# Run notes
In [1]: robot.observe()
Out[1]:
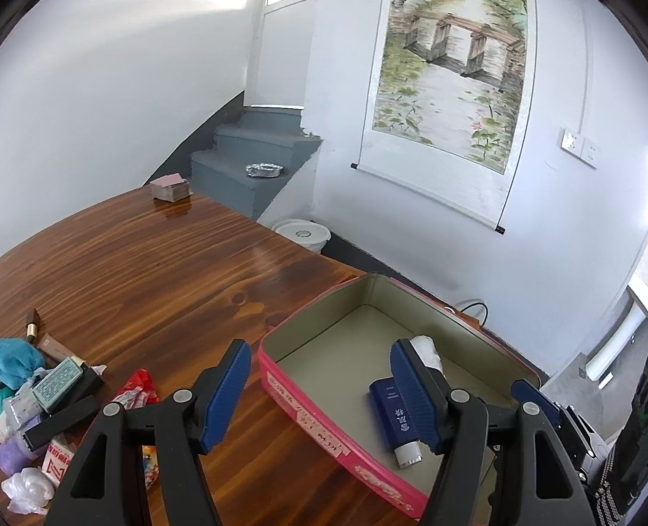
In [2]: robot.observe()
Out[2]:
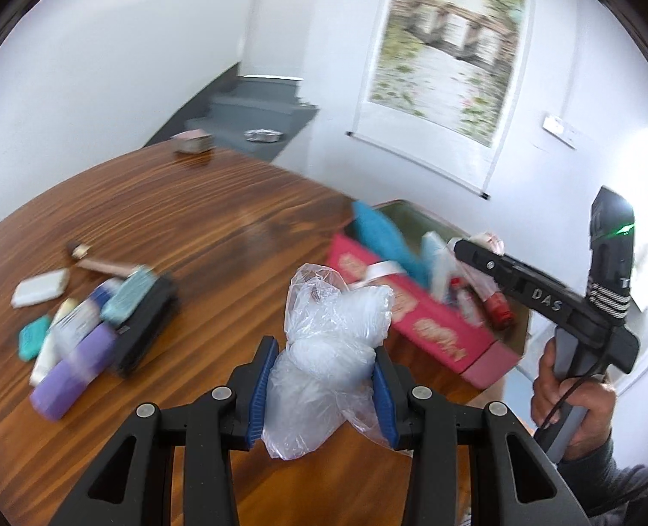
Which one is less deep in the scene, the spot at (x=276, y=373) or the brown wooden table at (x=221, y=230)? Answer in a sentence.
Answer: That would be the spot at (x=276, y=373).
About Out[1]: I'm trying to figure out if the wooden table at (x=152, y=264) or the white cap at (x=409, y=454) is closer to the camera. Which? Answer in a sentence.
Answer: The white cap is closest.
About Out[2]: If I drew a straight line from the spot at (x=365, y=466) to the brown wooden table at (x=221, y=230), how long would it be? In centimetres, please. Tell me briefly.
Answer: Roughly 33.3 centimetres.
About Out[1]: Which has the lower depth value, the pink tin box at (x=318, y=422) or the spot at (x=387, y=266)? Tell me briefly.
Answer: The pink tin box at (x=318, y=422).
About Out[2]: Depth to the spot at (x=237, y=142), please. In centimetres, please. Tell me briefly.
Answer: Approximately 133.3 centimetres.
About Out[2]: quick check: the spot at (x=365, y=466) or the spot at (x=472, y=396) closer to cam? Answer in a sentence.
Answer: The nearer one is the spot at (x=365, y=466).
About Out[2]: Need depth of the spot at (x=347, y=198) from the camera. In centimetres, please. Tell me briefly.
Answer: About 49.4 centimetres.
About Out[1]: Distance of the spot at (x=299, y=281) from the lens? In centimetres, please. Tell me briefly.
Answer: Around 37.0 centimetres.
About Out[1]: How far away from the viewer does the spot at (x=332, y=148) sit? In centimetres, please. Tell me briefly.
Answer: Roughly 136.2 centimetres from the viewpoint.
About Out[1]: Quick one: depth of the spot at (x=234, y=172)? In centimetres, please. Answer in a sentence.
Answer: It's 137.3 centimetres away.
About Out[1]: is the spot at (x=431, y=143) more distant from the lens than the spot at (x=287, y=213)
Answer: no
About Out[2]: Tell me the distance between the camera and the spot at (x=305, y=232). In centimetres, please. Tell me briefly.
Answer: Estimated at 38.0 centimetres.
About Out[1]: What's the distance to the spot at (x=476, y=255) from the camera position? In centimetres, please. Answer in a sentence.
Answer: That's 101.5 centimetres.
